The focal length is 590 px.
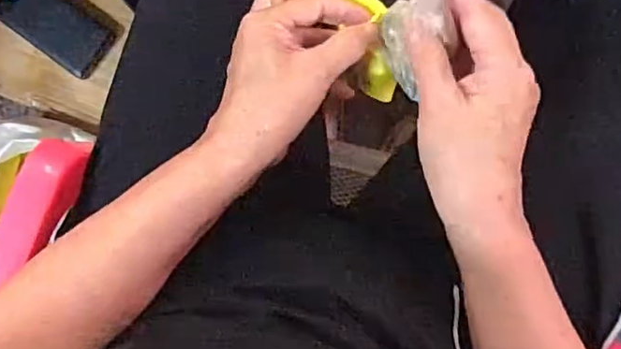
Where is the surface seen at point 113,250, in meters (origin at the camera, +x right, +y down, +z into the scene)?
(-0.110, 0.042, 0.320)

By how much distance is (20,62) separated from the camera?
0.701 metres

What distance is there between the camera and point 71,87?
703 millimetres

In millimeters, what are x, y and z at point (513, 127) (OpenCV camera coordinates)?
(104, -26, 332)

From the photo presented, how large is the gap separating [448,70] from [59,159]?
0.885 ft

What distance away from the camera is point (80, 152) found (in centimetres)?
42.7

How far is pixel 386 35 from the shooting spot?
371mm

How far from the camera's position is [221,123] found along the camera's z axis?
340 mm

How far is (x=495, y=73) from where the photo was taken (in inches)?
13.13

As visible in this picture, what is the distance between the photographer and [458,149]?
0.336 meters

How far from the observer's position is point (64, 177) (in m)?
0.408

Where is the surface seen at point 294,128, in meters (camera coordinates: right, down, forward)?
(-0.012, -0.028, 0.348)

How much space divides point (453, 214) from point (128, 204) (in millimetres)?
181

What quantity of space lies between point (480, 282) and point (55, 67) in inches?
22.82

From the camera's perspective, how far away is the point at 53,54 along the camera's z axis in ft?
2.300
